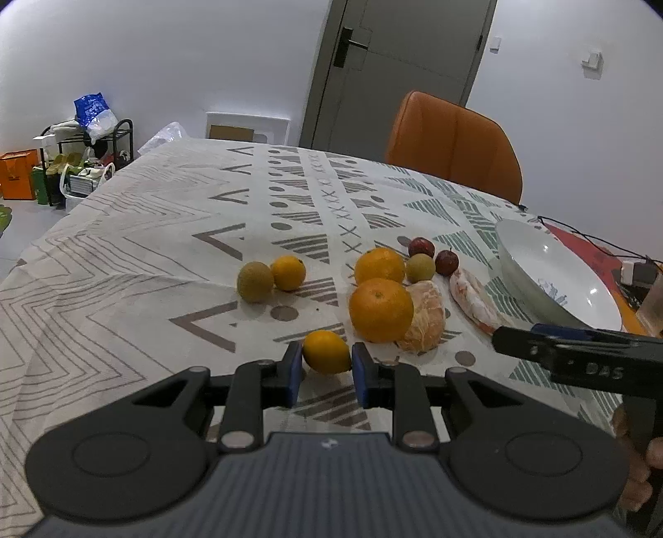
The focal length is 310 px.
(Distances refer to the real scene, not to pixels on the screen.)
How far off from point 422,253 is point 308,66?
4.976ft

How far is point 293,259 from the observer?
215 mm

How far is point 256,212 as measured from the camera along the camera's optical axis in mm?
284

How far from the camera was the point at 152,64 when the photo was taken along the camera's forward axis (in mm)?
1170

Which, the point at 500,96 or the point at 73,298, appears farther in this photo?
the point at 500,96

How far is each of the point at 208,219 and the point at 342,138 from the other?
1540mm

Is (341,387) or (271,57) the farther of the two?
(271,57)

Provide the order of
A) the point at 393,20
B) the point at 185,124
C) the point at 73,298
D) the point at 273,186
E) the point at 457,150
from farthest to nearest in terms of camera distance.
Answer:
the point at 185,124 > the point at 393,20 > the point at 457,150 > the point at 273,186 > the point at 73,298

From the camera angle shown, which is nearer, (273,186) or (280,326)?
(280,326)

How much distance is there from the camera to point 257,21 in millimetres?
1132

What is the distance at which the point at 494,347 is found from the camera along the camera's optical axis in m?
0.196

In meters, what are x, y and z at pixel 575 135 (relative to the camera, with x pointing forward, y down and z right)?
(0.786, -0.529, 0.927)

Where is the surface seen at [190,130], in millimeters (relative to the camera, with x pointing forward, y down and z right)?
(1460, -814, -775)

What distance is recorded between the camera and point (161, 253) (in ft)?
0.701

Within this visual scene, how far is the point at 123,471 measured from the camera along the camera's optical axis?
0.041 m

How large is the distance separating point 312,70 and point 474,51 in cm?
96.4

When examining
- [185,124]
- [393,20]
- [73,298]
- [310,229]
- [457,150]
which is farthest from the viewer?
[185,124]

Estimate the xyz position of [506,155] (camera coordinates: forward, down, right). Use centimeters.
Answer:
(76.5, -36.4, 53.6)

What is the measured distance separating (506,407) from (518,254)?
35.0 cm

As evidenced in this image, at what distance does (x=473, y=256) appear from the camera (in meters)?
0.318

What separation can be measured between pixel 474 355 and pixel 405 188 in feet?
0.966

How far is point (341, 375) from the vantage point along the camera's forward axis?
0.174m

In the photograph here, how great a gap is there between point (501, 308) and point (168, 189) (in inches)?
14.28
